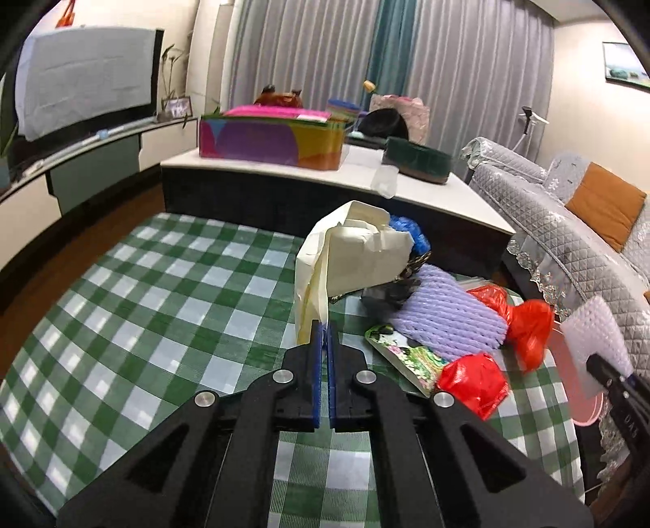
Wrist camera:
Would you say point (127, 367) or point (298, 236) is farther from the camera?
Between point (298, 236) and point (127, 367), the one that lies farther from the camera is point (298, 236).

Would you say point (317, 311) or point (396, 168) is farther from the camera?
Between point (396, 168) and point (317, 311), the one that lies farther from the camera is point (396, 168).

Would you say point (228, 431) or point (264, 284) is farther from the camera?
Between point (264, 284) and point (228, 431), the one that lies farther from the camera is point (264, 284).

How far from point (228, 431) is point (127, 367) (millimetres)?
The distance of point (127, 367) from point (228, 431) is about 191 millimeters.

From the camera, how far is point (267, 94) (millimetres)?
Measured from the camera, point (267, 94) is 418 millimeters away.

